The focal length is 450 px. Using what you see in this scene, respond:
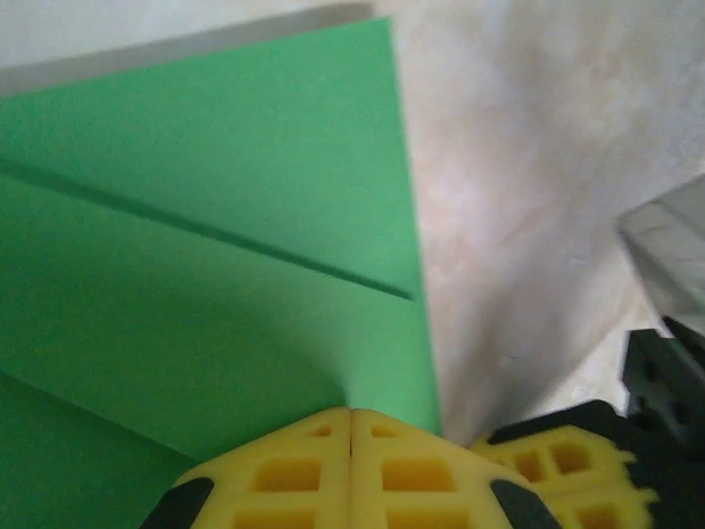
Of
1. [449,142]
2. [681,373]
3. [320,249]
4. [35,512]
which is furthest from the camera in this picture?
[681,373]

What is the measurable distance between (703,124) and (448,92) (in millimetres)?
238

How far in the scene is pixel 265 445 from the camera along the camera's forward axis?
74mm

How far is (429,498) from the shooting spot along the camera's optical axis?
0.197ft

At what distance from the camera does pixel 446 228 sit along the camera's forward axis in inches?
4.48

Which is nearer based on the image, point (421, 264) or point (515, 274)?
point (421, 264)

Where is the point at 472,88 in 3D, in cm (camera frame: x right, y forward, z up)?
(2.9, 10.9, 4.3)

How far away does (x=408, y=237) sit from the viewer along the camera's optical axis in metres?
0.101

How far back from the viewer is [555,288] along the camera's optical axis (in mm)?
167

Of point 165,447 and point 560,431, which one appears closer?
point 165,447

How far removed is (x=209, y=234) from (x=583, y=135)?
0.465ft

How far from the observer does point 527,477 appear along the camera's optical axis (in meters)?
0.134

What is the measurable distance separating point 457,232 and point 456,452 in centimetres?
6.0

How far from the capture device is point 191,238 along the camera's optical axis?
63mm

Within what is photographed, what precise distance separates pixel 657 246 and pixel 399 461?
0.223 feet

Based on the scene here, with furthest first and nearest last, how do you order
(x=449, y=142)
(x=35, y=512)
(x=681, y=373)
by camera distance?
(x=681, y=373) → (x=449, y=142) → (x=35, y=512)

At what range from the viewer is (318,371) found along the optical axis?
0.087 m

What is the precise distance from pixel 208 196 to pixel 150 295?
0.016 m

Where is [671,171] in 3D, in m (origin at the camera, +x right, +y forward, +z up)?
(0.167, 0.235, 0.049)

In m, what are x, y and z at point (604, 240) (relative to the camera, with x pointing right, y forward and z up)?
(0.107, 0.191, 0.010)

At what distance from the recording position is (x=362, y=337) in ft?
0.311

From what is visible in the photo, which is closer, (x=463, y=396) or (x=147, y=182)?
(x=147, y=182)
